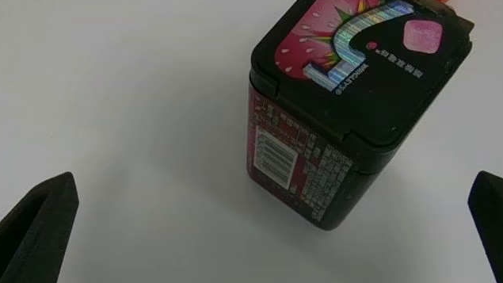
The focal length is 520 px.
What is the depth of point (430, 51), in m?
0.123
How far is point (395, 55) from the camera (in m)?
0.123
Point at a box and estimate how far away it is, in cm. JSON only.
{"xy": [350, 93], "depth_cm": 12.0}
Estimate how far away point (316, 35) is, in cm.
12.5
